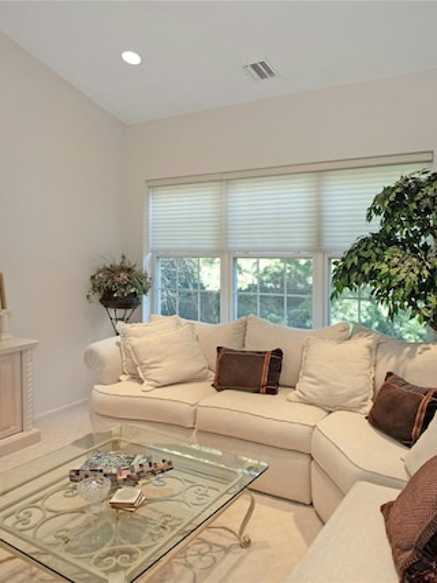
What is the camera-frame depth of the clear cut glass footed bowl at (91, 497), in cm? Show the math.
Opposite edges: (93, 476), (93, 514)
Real span parallel to the image plane ≈ 15.4 cm
Span in pixels = 514 - 476 = 38 px
Focal length ≈ 460 px
Distance from the camera = focal length * real span / span in pixels = 460 * 15.4 / 38 = 186.4 cm
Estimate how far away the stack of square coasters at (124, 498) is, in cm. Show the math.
Opposite edges: (110, 497), (144, 499)
Real span parallel to the image plane ≈ 13.9 cm
Span in pixels = sqrt((144 - 110)^2 + (499 - 497)^2) = 34 px
Distance from the camera = focal length * real span / span in pixels = 460 * 13.9 / 34 = 188.1 cm
